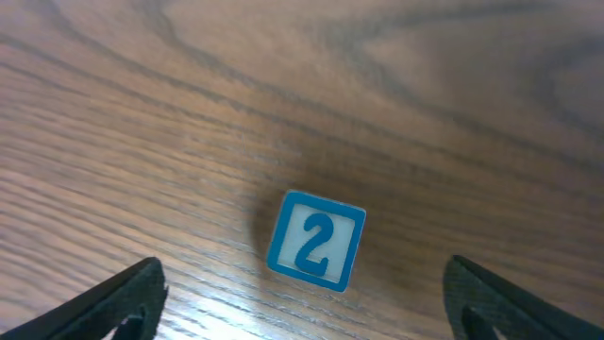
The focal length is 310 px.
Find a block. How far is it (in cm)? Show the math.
Position in the image: (313, 248)
Edge pixels: (274, 229), (356, 251)
Span in pixels = sqrt((356 - 274)^2 + (251 - 229)^2) = 85 px
Actual span: about 3.0 cm
Distance = focal length * actual span / span in pixels = 310 * 3.0 / 85 = 10.9 cm
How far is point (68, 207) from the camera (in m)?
0.155
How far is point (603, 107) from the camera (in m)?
0.136
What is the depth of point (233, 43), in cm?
16.3
